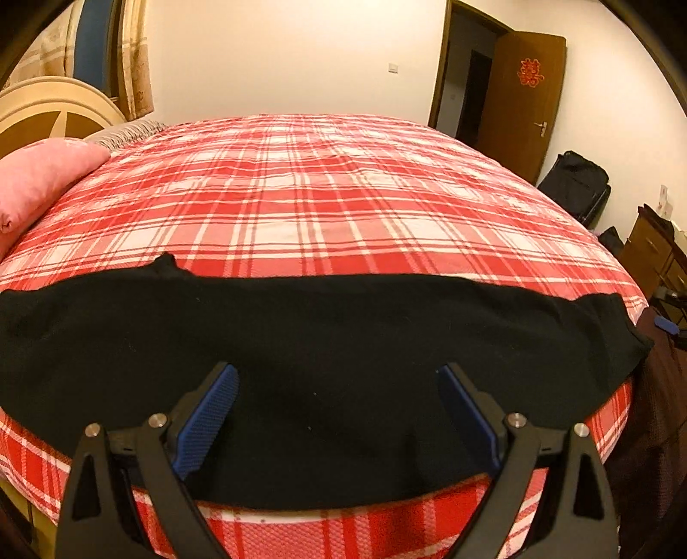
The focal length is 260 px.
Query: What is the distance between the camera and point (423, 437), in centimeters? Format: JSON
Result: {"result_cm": 11.9}
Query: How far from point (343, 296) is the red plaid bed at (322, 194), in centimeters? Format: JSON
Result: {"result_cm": 22.6}
